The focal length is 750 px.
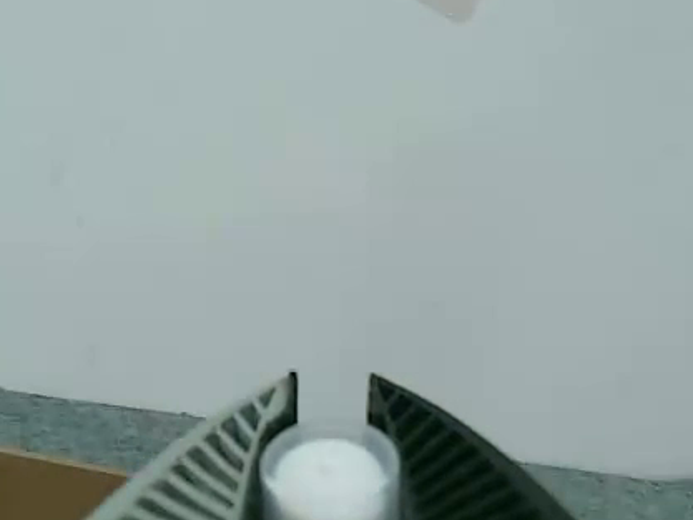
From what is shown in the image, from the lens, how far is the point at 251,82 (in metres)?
0.490

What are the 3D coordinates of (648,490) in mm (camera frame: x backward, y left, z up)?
(-728, -301, -230)

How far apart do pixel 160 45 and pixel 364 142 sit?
14.7 cm

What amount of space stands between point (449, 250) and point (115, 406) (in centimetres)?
27.6

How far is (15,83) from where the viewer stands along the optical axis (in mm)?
460

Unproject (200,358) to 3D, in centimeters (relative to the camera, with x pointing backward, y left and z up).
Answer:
(-56.1, 10.8, -7.3)

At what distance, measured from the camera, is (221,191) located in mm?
514

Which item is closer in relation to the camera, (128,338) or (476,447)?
(476,447)

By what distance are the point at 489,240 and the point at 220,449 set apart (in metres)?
0.497

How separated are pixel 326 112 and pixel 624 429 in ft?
1.437

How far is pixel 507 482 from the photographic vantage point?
0.094 metres

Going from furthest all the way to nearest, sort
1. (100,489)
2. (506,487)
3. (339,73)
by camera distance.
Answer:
(339,73) → (100,489) → (506,487)

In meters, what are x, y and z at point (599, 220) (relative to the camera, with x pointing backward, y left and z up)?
(-0.605, -0.207, 0.033)

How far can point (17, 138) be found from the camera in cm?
47.2

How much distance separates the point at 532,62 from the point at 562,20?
0.112ft

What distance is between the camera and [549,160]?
0.570 m

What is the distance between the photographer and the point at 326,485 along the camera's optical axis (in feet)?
0.332

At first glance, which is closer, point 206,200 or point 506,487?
point 506,487

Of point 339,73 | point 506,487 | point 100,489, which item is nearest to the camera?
point 506,487

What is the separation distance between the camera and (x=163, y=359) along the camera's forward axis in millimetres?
555

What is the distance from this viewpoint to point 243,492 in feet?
0.321

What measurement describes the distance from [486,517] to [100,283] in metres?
0.469

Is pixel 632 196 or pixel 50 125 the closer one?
pixel 50 125
